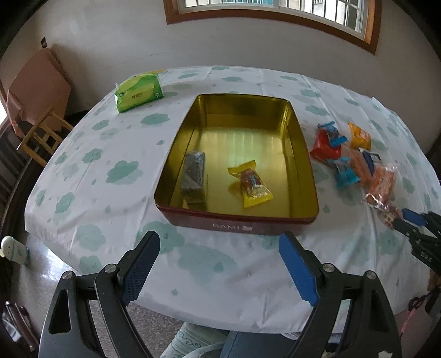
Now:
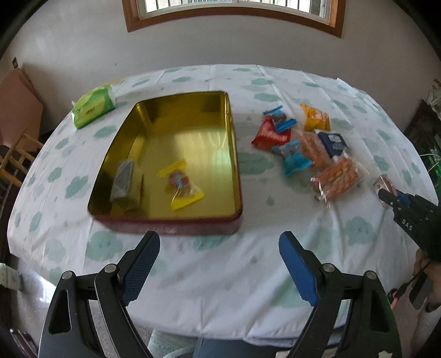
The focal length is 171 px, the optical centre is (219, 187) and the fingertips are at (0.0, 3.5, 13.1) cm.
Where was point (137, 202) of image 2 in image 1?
[205, 196]
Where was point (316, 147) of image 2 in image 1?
[362, 165]
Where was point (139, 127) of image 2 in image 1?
[196, 120]
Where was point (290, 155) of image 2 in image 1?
[344, 169]
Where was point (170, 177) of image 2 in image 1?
[243, 175]
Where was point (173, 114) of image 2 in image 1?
[232, 113]
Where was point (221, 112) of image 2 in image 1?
[279, 119]
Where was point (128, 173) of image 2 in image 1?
[200, 165]
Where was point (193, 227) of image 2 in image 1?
[263, 226]
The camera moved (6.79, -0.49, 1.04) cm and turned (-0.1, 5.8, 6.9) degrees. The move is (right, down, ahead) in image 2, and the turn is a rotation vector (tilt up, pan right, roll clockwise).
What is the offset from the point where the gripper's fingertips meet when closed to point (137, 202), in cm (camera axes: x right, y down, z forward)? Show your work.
In image 1: (205, 196)
Lens distortion: too large to triangulate
Depth ≈ 20.0 cm
Right of the camera ≈ -10.5 cm
Down from the camera ≈ 2.0 cm
From the fingertips = (right, down, depth) - fingertips = (-10.5, 2.0, 20.0) - (0.0, 3.5, 13.1) = (-10.5, -1.5, 6.9) cm
Is that point where the fingertips would close? no
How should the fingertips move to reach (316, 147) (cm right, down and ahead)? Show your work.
In image 1: (362, 165)
Lens distortion: too large to triangulate
Depth ≈ 23.2 cm
Right of the camera ≈ 15.4 cm
Down from the camera ≈ -6.3 cm
From the fingertips = (right, down, depth) - fingertips = (15.4, -6.3, 23.2) - (0.0, 3.5, 13.1) = (15.4, -9.8, 10.1) cm
Is that point where the fingertips would close? no
